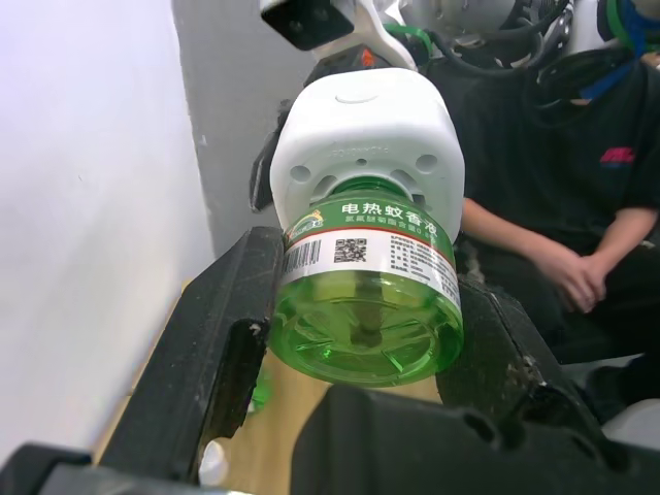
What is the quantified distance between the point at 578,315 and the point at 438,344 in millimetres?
938

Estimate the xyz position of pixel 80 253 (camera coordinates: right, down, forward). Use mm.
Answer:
(-198, 3, 319)

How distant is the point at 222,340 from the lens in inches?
2.38

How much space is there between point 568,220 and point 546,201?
0.217 ft

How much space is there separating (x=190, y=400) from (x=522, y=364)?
52 mm

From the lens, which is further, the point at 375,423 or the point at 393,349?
the point at 393,349

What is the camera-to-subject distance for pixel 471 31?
27.7 cm

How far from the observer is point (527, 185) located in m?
0.841

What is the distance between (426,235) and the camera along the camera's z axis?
3.10 inches

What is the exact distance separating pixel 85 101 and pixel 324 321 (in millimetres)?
399

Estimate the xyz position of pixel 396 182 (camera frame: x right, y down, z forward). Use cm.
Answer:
(1.7, -1.7, 10.4)

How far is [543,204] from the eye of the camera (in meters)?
0.850

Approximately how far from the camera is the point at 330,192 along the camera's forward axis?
10.7 centimetres

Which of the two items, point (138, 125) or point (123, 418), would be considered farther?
point (138, 125)

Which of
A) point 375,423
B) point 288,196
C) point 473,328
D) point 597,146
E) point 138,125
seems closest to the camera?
point 375,423

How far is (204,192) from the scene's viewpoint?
643 mm

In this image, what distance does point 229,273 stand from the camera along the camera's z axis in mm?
71
